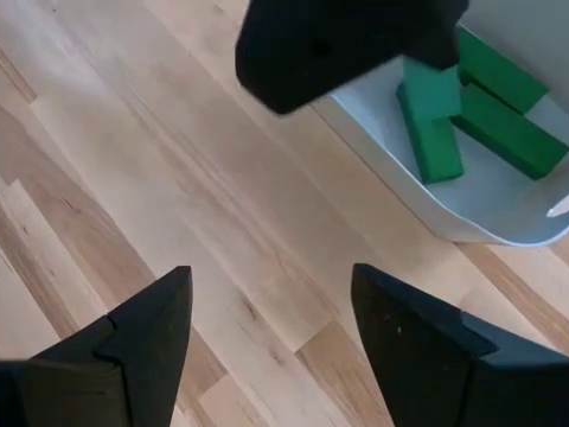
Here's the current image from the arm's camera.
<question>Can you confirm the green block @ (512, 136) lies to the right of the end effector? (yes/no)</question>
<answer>yes</answer>
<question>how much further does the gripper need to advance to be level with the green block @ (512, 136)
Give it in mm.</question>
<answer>about 160 mm</answer>
